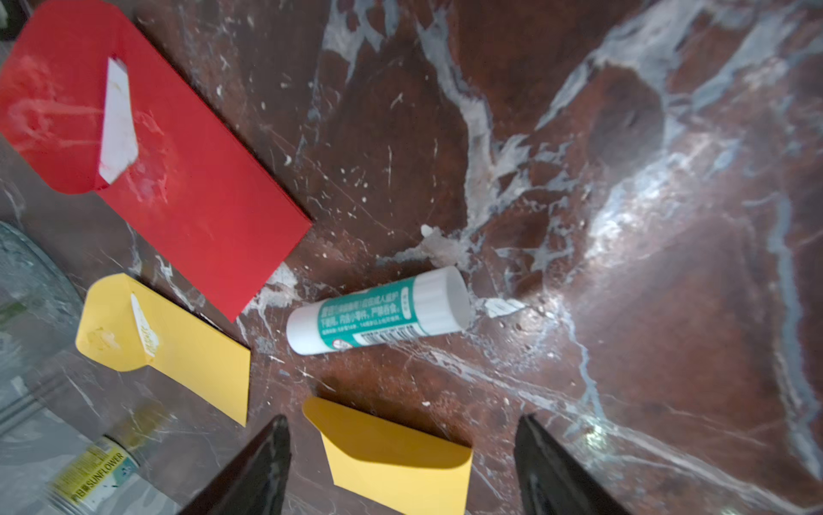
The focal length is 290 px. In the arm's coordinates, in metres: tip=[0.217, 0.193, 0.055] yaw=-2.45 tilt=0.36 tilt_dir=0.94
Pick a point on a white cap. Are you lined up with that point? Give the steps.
White cap: pixel (438, 292)
Going straight down, the gripper lands at: (440, 319)
Error right in the picture ≈ 0.002 m
Error up in the picture ≈ 0.029 m
Picture right, in the arm's axes = (cos(yaw), sin(yaw)) = (cos(-2.45), sin(-2.45)) = (-0.770, -0.638)
Picture up, in the arm's axes = (-sin(yaw), cos(yaw)) = (0.638, -0.770)
Move = error right · picture right + error up · picture up = 0.002 · (-0.770, -0.638) + 0.029 · (0.638, -0.770) = (0.017, -0.024) m
Target = tip + move = (0.217, 0.193) + (0.017, -0.024) = (0.234, 0.169) m
Distance to move = √(0.017² + (-0.024)²) = 0.029 m
Lined up (within 0.02 m)? 0.029 ≥ 0.02, so no
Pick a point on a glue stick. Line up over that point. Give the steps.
Glue stick: pixel (413, 308)
Going straight down, the gripper lands at: (440, 319)
Error right in the picture ≈ -0.007 m
Error up in the picture ≈ 0.021 m
Picture right, in the arm's axes = (cos(yaw), sin(yaw)) = (cos(-2.45), sin(-2.45)) = (-0.770, -0.638)
Picture up, in the arm's axes = (-sin(yaw), cos(yaw)) = (0.638, -0.770)
Move = error right · picture right + error up · picture up = -0.007 · (-0.770, -0.638) + 0.021 · (0.638, -0.770) = (0.019, -0.012) m
Target = tip + move = (0.217, 0.193) + (0.019, -0.012) = (0.236, 0.181) m
Distance to move = √(0.019² + (-0.012)²) = 0.022 m
Lined up already (within 0.02 m)? 0.022 ≥ 0.02, so no
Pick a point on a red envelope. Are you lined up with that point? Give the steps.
Red envelope: pixel (198, 197)
Going straight down, the gripper lands at: (440, 319)
Error right in the picture ≈ -0.129 m
Error up in the picture ≈ 0.040 m
Picture right, in the arm's axes = (cos(yaw), sin(yaw)) = (cos(-2.45), sin(-2.45)) = (-0.770, -0.638)
Picture up, in the arm's axes = (-sin(yaw), cos(yaw)) = (0.638, -0.770)
Move = error right · picture right + error up · picture up = -0.129 · (-0.770, -0.638) + 0.040 · (0.638, -0.770) = (0.125, 0.052) m
Target = tip + move = (0.217, 0.193) + (0.125, 0.052) = (0.342, 0.245) m
Distance to move = √(0.125² + 0.052²) = 0.135 m
Lined up (within 0.02 m)? 0.135 ≥ 0.02, so no
